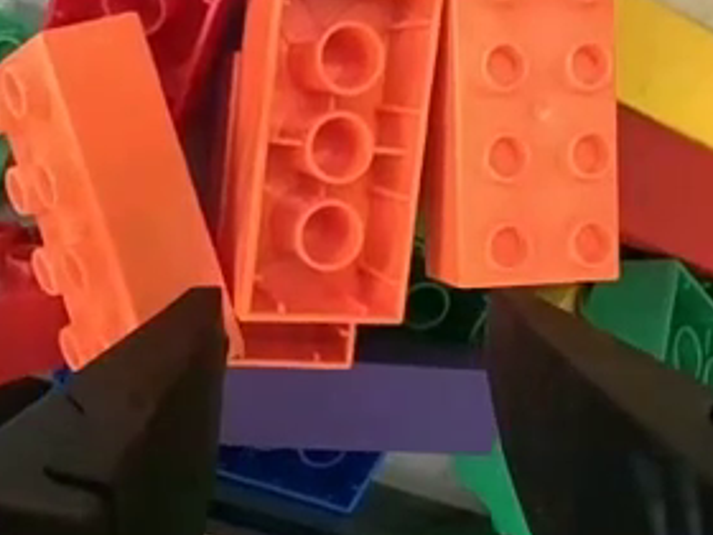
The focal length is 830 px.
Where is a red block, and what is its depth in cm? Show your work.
Location: (696, 199)
Edge pixels: (650, 250), (702, 145)
Size in pixels = √((702 − 650)² + (250 − 145)²) = 117 px
Physical size ≈ 2.6 cm
Depth = focal length × physical size ÷ size in pixels = 830 × 2.6 ÷ 117 = 18.4 cm
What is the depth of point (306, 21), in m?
0.147
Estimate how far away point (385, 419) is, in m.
0.187
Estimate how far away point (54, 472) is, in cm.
6.1
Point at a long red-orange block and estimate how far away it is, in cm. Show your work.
Location: (339, 36)
Edge pixels: (241, 134), (420, 157)
Size in pixels = √((420 − 241)² + (157 − 134)²) = 180 px
Physical size ≈ 3.4 cm
Depth = focal length × physical size ÷ size in pixels = 830 × 3.4 ÷ 180 = 15.7 cm
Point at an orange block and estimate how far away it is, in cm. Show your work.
Location: (520, 205)
Edge pixels: (433, 112), (613, 110)
Size in pixels = √((613 − 433)² + (112 − 110)²) = 180 px
Physical size ≈ 3.5 cm
Depth = focal length × physical size ÷ size in pixels = 830 × 3.5 ÷ 180 = 16.1 cm
